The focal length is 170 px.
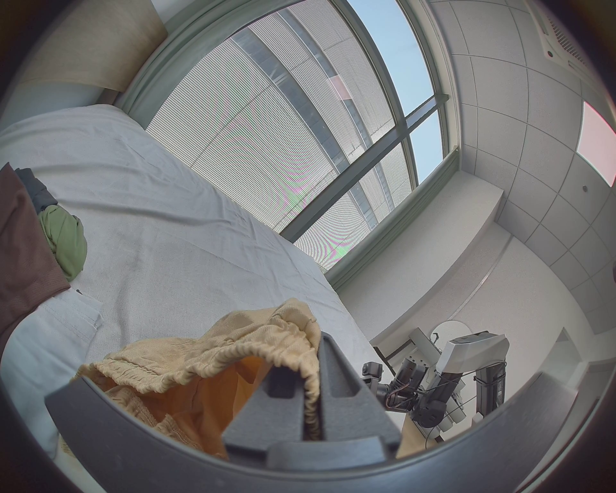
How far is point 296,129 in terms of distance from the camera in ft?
3.459

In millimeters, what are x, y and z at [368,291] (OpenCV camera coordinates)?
(743, 545, 1932)

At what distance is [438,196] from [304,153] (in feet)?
6.686

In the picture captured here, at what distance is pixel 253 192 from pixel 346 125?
37.56 inches

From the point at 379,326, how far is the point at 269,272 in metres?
1.583

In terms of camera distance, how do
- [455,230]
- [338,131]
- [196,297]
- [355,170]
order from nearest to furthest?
[196,297] → [338,131] → [355,170] → [455,230]

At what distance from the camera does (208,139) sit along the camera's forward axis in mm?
835

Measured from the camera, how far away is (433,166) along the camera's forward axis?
1.868m

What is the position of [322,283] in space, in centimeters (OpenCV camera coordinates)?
(11.2, 28.2, 124.8)

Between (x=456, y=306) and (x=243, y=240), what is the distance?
2.764 meters

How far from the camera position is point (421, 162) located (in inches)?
68.08

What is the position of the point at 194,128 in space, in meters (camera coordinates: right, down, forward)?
(-0.691, -0.725, 0.754)

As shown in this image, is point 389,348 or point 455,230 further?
point 389,348

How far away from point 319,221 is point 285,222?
12.53 inches

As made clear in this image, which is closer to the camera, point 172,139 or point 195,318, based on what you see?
point 195,318

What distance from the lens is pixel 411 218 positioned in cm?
195.6

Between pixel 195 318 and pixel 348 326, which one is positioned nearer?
pixel 195 318

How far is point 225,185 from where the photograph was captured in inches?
41.96

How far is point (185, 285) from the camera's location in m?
0.308

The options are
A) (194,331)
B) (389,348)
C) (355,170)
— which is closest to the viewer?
(194,331)

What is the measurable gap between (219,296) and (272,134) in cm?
110.8

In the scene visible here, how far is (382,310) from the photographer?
173.6 centimetres

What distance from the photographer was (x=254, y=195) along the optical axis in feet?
3.997
